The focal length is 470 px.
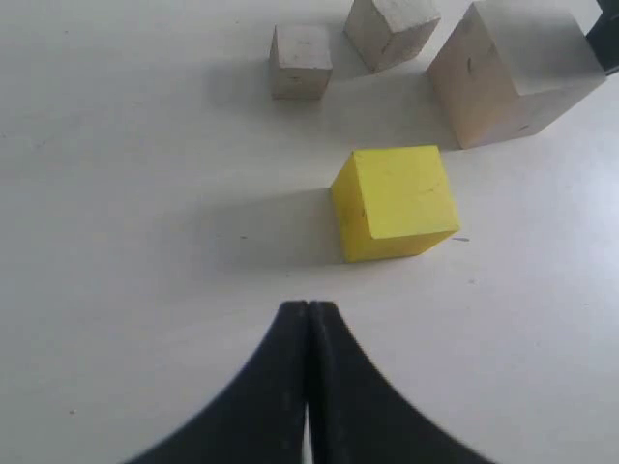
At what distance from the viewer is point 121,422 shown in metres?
0.28

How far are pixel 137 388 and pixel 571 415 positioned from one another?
0.29 m

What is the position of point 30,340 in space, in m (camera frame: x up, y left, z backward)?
(-0.077, 0.163, -0.283)

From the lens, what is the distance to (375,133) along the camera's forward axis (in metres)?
0.38

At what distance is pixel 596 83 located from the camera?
1.113 feet

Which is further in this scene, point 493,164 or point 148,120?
point 493,164

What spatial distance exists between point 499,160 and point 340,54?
6.25 inches

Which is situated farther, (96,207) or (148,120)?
(148,120)

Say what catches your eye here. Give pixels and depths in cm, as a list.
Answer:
- large bare-wood cube (508,72): 32.4 cm
- small wood cube (389,27): 36.0 cm
- yellow cube (397,202): 29.3 cm
- slightly smaller wood cube (301,60): 34.5 cm

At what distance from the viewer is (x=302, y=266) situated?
0.33 m

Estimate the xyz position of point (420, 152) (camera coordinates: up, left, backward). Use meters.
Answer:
(0.038, -0.073, -0.309)

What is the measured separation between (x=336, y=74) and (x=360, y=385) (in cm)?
34.6

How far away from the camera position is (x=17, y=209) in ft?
1.01

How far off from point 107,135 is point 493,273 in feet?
0.97

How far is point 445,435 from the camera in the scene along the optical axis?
0.07 metres

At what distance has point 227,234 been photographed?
329 mm

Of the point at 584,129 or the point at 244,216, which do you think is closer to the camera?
the point at 244,216

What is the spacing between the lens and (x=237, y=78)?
375 millimetres
